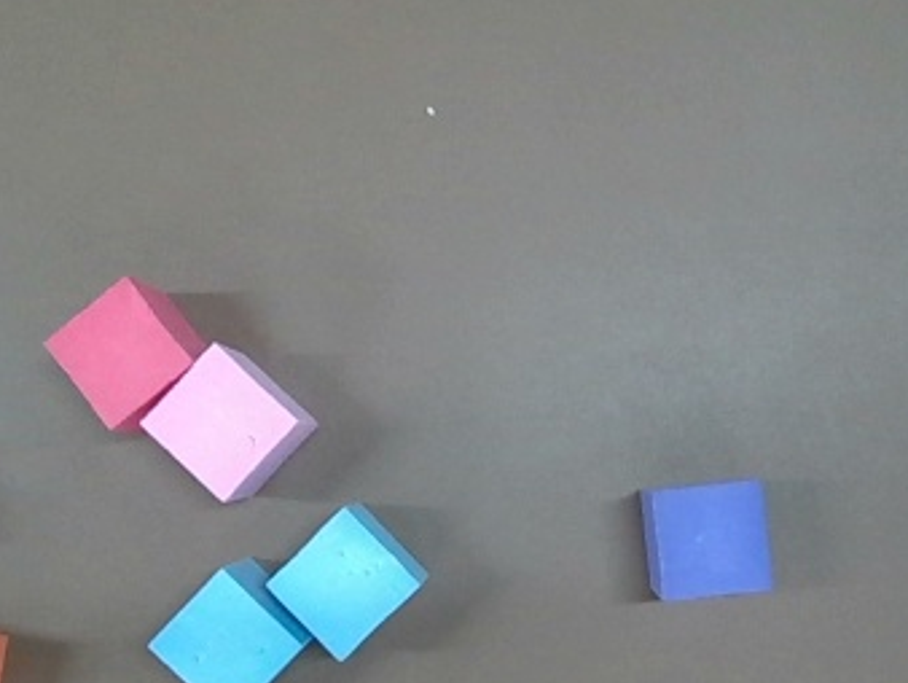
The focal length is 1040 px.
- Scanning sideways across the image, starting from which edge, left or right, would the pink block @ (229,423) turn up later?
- right
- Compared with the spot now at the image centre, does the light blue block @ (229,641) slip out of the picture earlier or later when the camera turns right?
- earlier
